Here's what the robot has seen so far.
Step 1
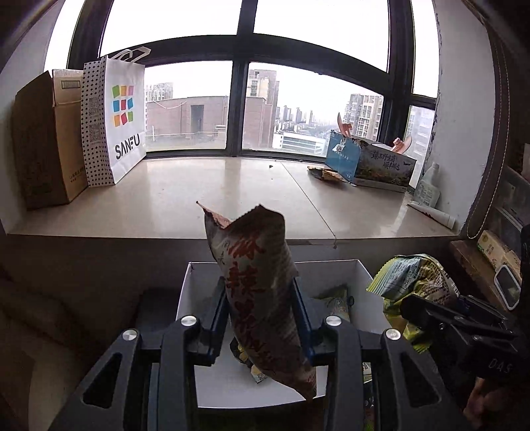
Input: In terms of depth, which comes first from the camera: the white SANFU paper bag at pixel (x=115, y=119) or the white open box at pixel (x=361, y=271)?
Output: the white open box
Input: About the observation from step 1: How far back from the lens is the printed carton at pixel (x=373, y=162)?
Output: 23.7in
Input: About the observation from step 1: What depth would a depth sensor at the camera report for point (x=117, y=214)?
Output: 14.0in
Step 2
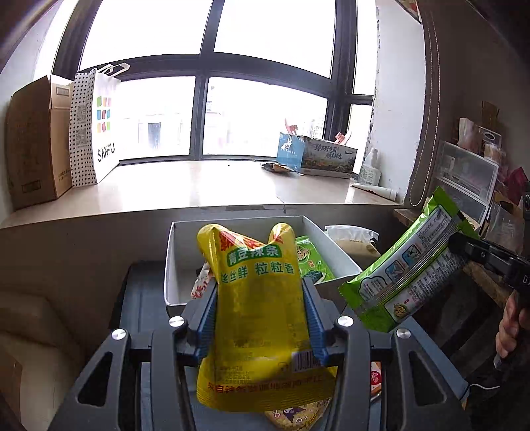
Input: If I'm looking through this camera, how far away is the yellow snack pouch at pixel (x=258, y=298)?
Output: 3.9in
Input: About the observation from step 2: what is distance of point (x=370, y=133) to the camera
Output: 30.6in
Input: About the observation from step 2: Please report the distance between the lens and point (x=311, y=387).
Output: 3.1in
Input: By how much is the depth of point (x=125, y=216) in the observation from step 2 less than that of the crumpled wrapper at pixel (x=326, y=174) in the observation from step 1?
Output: 9.7in
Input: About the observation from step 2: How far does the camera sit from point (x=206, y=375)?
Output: 3.2in
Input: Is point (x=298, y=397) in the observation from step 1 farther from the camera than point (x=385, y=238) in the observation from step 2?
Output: nope
